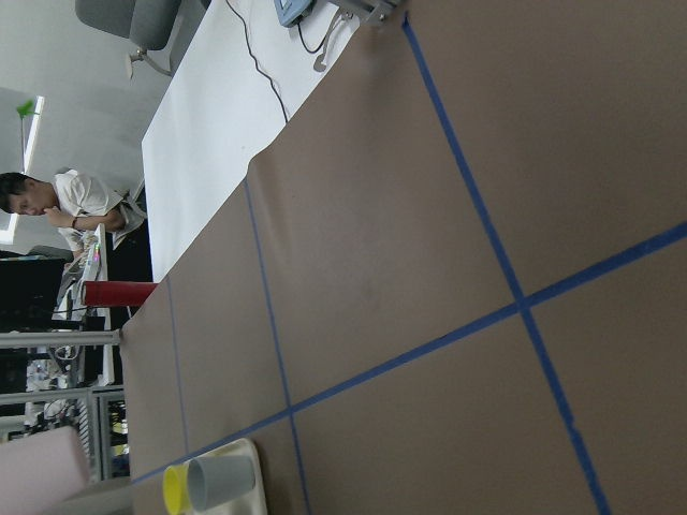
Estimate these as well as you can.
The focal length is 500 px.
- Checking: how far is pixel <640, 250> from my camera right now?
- About 0.358 m
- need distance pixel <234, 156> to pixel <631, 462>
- About 0.944 m
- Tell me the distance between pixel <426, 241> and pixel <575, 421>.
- About 0.214 m
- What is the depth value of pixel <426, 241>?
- About 0.511 m
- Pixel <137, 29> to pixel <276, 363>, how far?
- About 2.267 m
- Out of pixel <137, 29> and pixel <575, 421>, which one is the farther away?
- Pixel <137, 29>
